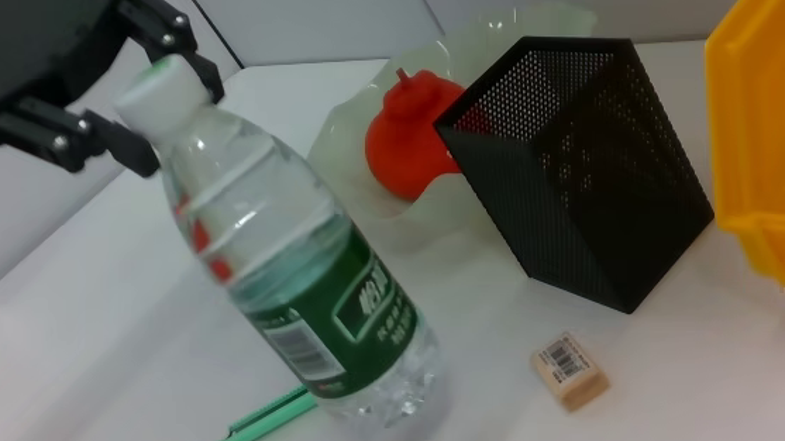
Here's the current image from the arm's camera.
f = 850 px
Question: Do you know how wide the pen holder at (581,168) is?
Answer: 9.8cm

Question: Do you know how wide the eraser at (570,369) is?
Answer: 2.4cm

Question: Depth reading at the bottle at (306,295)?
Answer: 34.9cm

